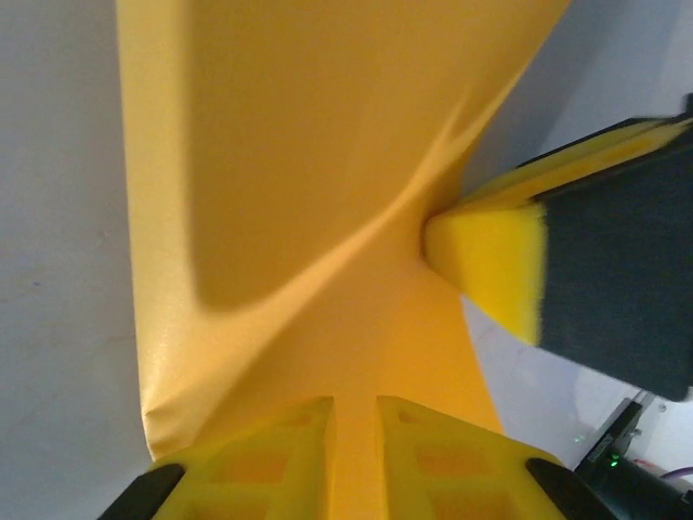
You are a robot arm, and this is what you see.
Calculate the distance from the spot at (491, 464) to the spot at (282, 148). Measure in mm.
I get 68 mm.

Give me the range from the camera to the spot at (491, 464). Measure in mm.
65 mm from the camera.

If I'm looking through this camera, how far away is the spot at (200, 77) in mm?
Maybe 71 mm.

Based on this photo, what's the distance between the spot at (541, 319) and the spot at (96, 432) in mm?
Straight line: 96 mm.

